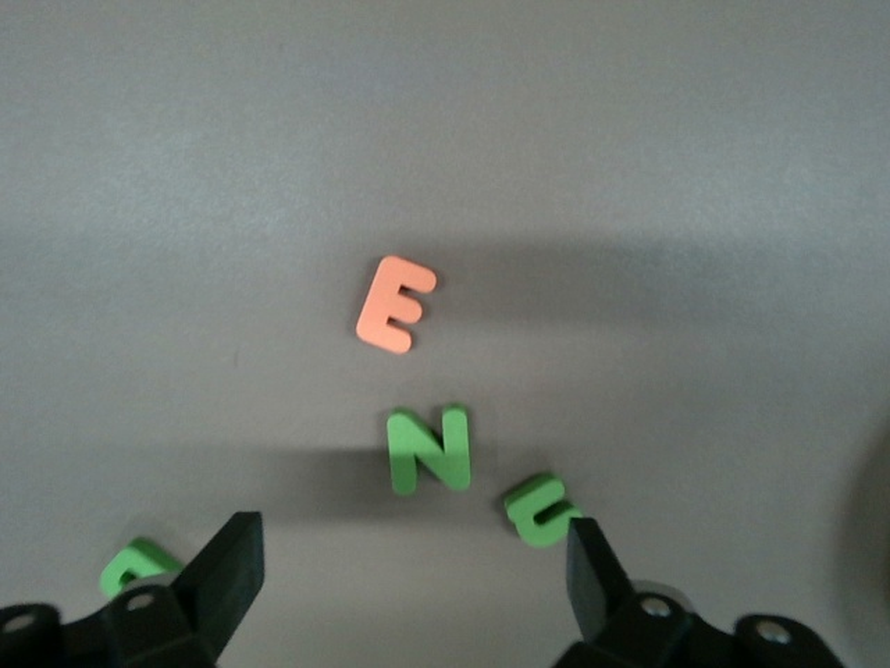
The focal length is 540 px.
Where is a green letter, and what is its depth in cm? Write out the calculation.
Location: (412, 441)
Edge pixels: (389, 452), (467, 448)
Apparent size = sqrt((467 - 389)^2 + (452 - 448)^2) = 78 px
True size: about 2.9 cm
Distance from the camera = focal length * true size / apparent size = 540 * 2.9 / 78 = 20.1 cm
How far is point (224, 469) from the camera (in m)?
0.205
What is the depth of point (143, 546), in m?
0.205
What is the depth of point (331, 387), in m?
0.201
